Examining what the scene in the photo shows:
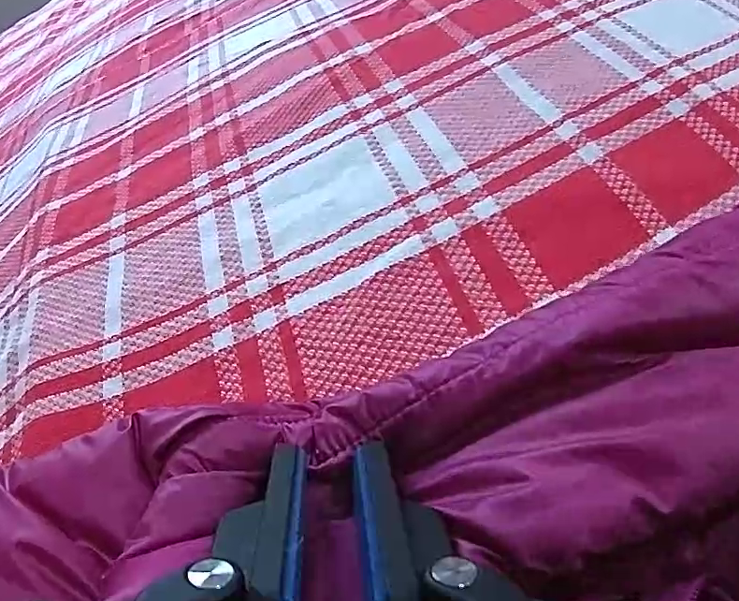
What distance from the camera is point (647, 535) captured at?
8.3 centimetres

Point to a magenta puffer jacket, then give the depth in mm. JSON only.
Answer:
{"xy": [643, 417], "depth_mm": 95}

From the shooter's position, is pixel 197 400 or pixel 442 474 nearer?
pixel 442 474

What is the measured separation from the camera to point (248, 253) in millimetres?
181

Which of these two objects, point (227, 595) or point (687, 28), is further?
point (687, 28)

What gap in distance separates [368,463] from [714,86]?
0.17 m

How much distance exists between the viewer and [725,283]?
101 millimetres

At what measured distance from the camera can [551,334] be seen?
11.1 centimetres

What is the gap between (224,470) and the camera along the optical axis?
0.362ft

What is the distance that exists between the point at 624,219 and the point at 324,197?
0.10 meters

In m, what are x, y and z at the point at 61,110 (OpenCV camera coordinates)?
(-0.211, -0.133, 0.342)

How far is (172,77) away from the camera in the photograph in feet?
1.00

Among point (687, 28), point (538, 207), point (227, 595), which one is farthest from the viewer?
point (687, 28)

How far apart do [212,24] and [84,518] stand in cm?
34.0

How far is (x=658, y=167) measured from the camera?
0.15m

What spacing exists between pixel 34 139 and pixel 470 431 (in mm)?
357

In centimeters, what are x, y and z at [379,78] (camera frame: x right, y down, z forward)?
(0.5, -9.1, 22.4)

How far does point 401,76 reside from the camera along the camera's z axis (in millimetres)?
220
